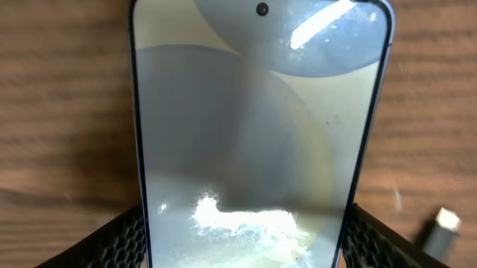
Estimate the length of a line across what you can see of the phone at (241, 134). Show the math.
True span ≈ 7.0 cm
Edges: (136, 134), (368, 134)
Span in the image = 368 - 136 = 232 px
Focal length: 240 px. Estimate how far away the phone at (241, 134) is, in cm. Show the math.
Depth = focal length * true span / span in the image = 240 * 7.0 / 232 = 7.2 cm
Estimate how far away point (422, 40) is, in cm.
8.5
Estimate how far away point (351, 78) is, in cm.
6.7
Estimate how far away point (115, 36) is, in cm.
7.4
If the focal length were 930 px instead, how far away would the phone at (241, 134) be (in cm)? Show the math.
Depth = focal length * true span / span in the image = 930 * 7.0 / 232 = 28.1 cm
